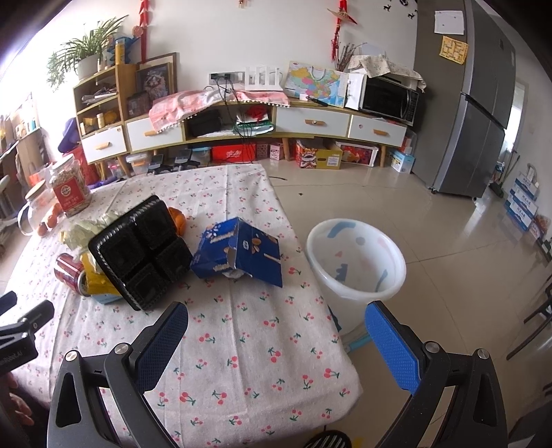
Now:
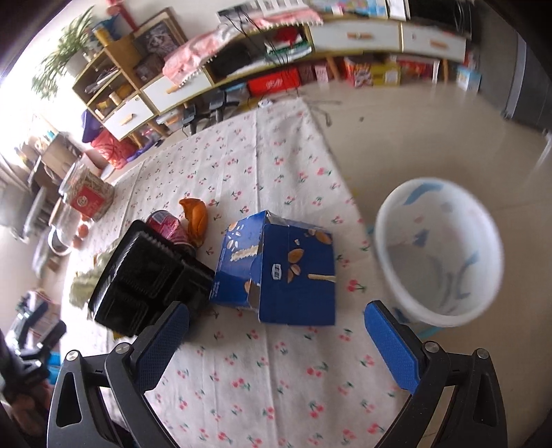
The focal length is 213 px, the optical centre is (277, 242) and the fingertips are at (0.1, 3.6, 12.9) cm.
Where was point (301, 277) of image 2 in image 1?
[260, 254]
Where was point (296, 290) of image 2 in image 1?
[257, 260]
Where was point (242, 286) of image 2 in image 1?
[222, 250]
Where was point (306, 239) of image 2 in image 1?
[262, 236]
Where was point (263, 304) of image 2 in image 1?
[238, 258]
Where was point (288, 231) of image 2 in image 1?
[252, 228]
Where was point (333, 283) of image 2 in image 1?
[279, 264]
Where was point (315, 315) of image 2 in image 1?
[269, 277]
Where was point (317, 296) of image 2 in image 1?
[270, 267]
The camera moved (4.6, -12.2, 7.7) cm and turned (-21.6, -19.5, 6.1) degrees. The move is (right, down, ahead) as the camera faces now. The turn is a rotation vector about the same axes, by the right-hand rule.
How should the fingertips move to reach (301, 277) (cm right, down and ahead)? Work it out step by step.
In image 1: (260, 254)
Lens distortion: small
Corrected for the turn = (260, 254) rotated by (21.6, 19.5, -6.1) degrees = (333, 167)
Parallax in y = 167 - 277 = -110 px
Pixels from centre = 167 - 242 = -75 px
Depth = (focal length * move down - pixels from centre * move ahead) / parallax = (213 * (-12.2) - (-75) * 7.7) / (-110) = (-2598.6 - (-577.5)) / (-110) = -2021.1 / (-110) = 18.4 cm
Right of the camera = (x - centre x) * depth / focal length = (301 - 277) * 18.4 / 213 = 2.1 cm
Down from the camera = (y - centre y) * depth / focal length = (277 - 242) * 18.4 / 213 = 3.0 cm
Offset = (right, down, depth) - fingertips = (2.1, 3.0, 18.4) - (0.1, 3.6, 12.9) = (2.0, -0.6, 5.5) cm
Is that point where the fingertips would close? no
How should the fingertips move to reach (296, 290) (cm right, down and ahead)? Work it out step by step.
In image 1: (257, 260)
Lens distortion: small
Corrected for the turn = (257, 260) rotated by (21.6, 19.5, -6.1) degrees = (330, 175)
Parallax in y = 175 - 290 = -115 px
Pixels from centre = 175 - 242 = -67 px
Depth = (focal length * move down - pixels from centre * move ahead) / parallax = (213 * (-12.2) - (-67) * 7.7) / (-115) = (-2598.6 - (-515.9)) / (-115) = -2082.7 / (-115) = 18.1 cm
Right of the camera = (x - centre x) * depth / focal length = (296 - 277) * 18.1 / 213 = 1.6 cm
Down from the camera = (y - centre y) * depth / focal length = (290 - 242) * 18.1 / 213 = 4.1 cm
Offset = (right, down, depth) - fingertips = (1.6, 4.1, 18.1) - (0.1, 3.6, 12.9) = (1.5, 0.5, 5.2) cm
Is that point where the fingertips would close? no
